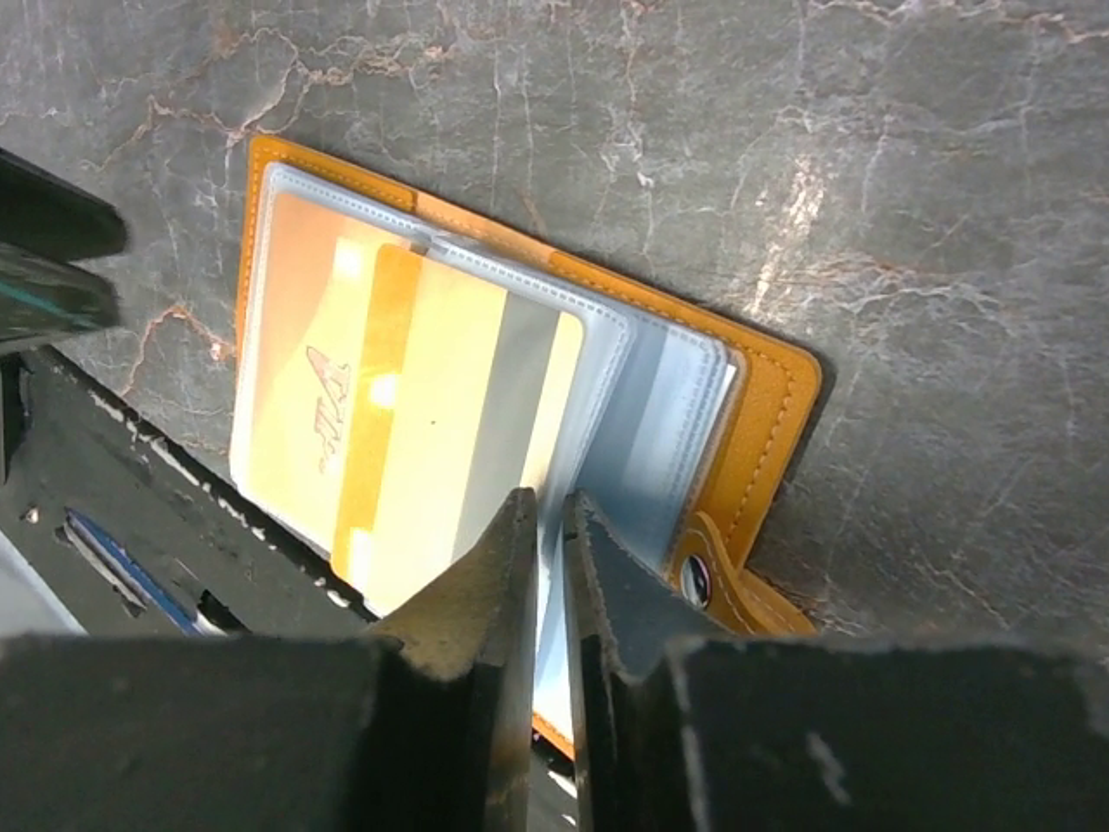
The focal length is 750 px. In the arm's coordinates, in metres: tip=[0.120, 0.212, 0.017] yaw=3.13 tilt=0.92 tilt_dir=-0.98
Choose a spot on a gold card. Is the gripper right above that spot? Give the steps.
Gold card: pixel (411, 364)
Going straight down, the gripper lands at: (587, 488)
Error right in the image ≈ -0.037 m
Error up in the image ≈ 0.026 m
Image right, in the arm's axes = (cos(yaw), sin(yaw)) = (cos(3.13), sin(3.13)) = (-1.000, 0.012)
Image up, in the arm's axes = (-sin(yaw), cos(yaw)) = (-0.012, -1.000)
Move = error right × image right + error up × image up = -0.037 × (-1.000, 0.012) + 0.026 × (-0.012, -1.000) = (0.037, -0.026) m
Target = tip + move = (0.120, 0.212) + (0.037, -0.026) = (0.157, 0.186) m
Distance to move = √(0.037² + (-0.026)²) = 0.045 m
Lined up (within 0.02 m)? 0.045 ≥ 0.02, so no
